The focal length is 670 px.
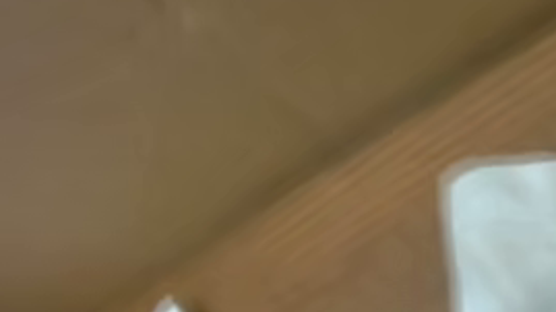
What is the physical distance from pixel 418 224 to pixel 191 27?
150 mm

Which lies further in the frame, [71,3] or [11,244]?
[11,244]

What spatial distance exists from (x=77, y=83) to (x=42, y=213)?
0.340 ft

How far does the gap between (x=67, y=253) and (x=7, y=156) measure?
0.311ft

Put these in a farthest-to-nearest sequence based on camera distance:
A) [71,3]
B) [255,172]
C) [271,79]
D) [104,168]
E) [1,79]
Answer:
1. [255,172]
2. [104,168]
3. [271,79]
4. [1,79]
5. [71,3]

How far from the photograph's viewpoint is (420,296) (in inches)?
13.03

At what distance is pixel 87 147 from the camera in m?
0.383

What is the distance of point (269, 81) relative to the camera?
1.224 ft

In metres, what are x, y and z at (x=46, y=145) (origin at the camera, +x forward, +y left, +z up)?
(0.376, 0.118, 0.004)

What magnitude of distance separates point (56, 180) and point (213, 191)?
9.0 cm

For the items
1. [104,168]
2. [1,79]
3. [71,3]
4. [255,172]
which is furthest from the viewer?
[255,172]

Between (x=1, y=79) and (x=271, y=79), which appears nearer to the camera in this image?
(x=1, y=79)

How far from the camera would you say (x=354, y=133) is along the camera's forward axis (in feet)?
1.360

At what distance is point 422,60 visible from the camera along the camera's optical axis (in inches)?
14.97

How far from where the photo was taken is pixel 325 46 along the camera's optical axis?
0.361m

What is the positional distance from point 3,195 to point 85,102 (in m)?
0.083

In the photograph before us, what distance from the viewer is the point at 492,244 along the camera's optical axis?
0.996 ft

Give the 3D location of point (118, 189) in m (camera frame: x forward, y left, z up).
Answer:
(0.414, 0.091, -0.021)

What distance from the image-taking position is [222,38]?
346mm

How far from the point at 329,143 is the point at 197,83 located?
95mm

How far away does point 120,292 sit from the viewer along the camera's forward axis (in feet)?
1.615

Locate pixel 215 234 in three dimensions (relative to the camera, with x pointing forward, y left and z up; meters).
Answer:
(0.456, 0.040, -0.053)
